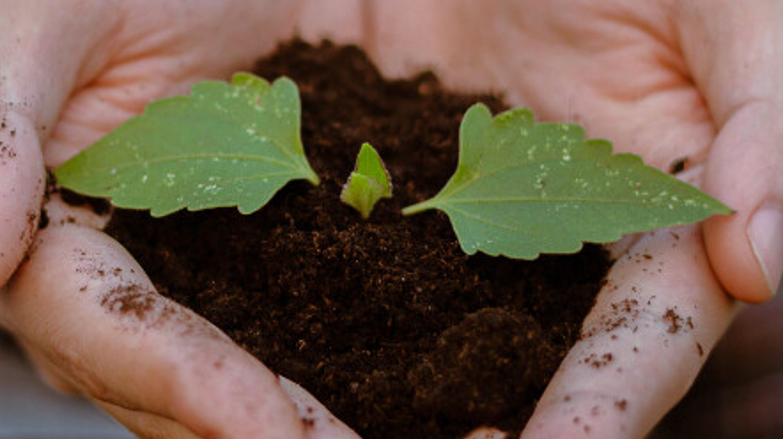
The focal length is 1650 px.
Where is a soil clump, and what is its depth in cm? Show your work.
Position in the image: (374, 271)
Endpoints: (254, 69), (534, 402)
Apparent size = √((534 - 254)² + (402 - 69)²) = 435 px
Real size ≈ 8.1 cm
Distance = focal length · real size / apparent size = 1650 · 8.1 / 435 = 30.7 cm
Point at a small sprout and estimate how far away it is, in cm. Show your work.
Position in the image: (480, 195)
Endpoints: (71, 158), (725, 211)
Apparent size = √((725 - 71)² + (211 - 158)²) = 656 px
Real size ≈ 12.4 cm
Distance = focal length · real size / apparent size = 1650 · 12.4 / 656 = 31.2 cm
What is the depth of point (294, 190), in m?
0.33
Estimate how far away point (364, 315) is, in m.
0.30
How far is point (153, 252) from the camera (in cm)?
32.0
